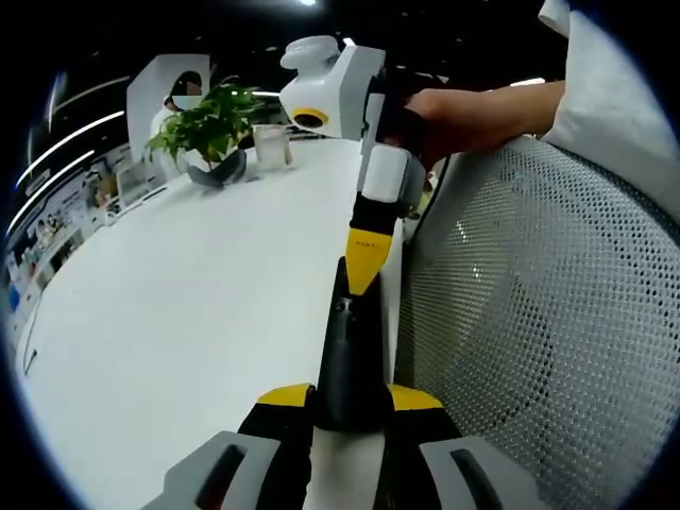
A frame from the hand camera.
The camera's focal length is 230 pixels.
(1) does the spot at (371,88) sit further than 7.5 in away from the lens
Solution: no
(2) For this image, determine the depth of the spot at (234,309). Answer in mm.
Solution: approximately 177 mm
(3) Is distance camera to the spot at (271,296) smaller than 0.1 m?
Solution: no
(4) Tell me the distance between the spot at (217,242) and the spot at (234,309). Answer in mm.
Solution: approximately 142 mm
